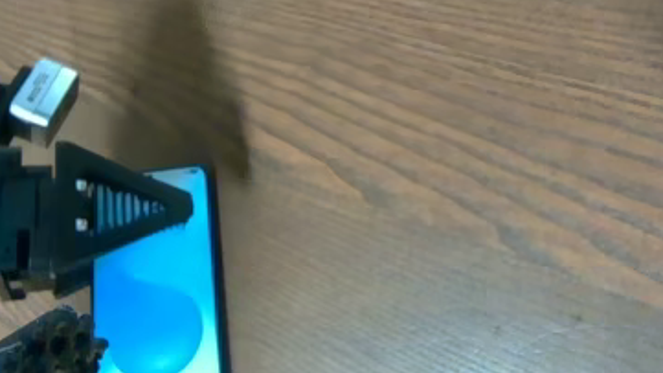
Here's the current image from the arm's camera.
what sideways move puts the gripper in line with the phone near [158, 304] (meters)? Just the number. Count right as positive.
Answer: -0.122
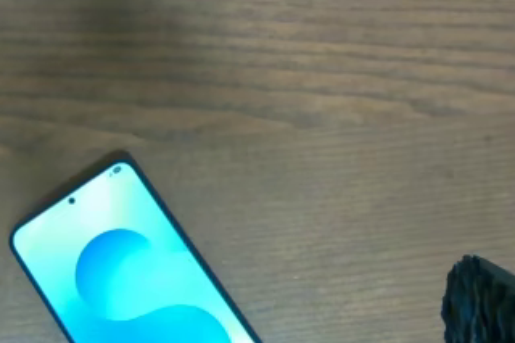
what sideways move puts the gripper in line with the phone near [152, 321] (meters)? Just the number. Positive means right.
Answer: -0.024
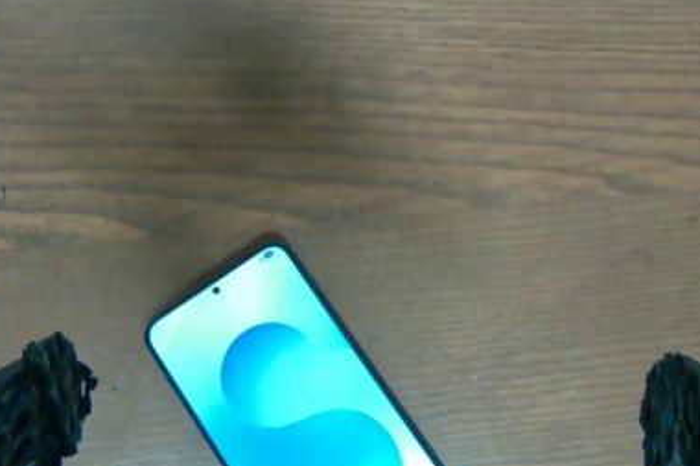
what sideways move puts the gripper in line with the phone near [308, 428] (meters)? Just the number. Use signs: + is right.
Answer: -0.024
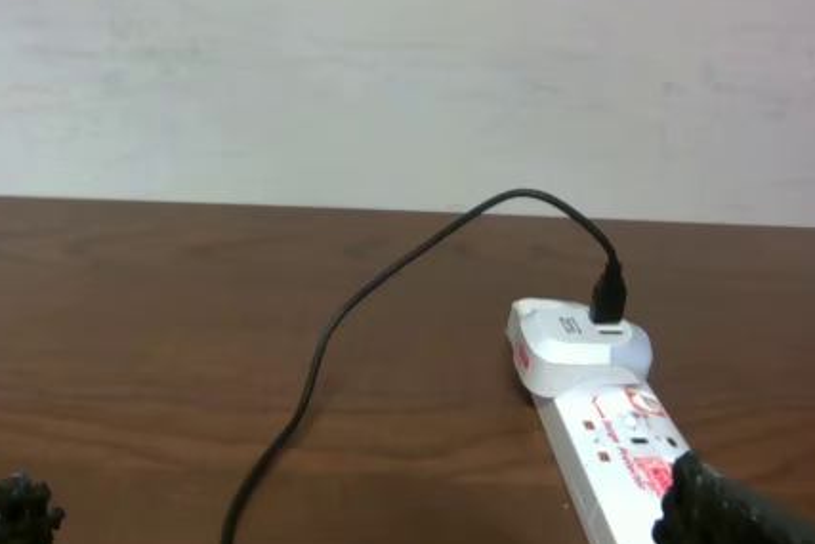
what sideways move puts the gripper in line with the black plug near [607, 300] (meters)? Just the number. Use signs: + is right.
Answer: 0.145
